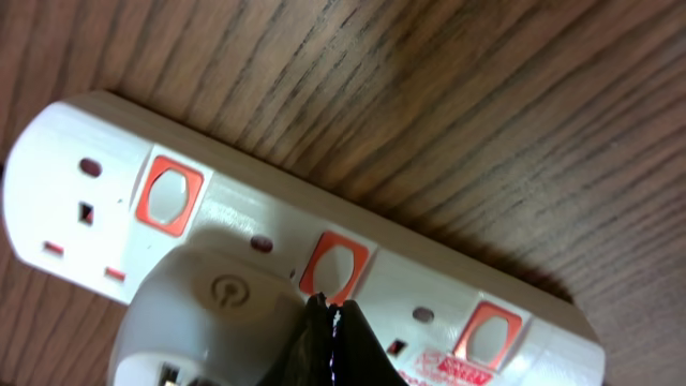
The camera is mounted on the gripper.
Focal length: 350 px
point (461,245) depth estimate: 12.5 centimetres.
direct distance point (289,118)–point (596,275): 12.1 centimetres.
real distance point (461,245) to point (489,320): 2.7 centimetres.
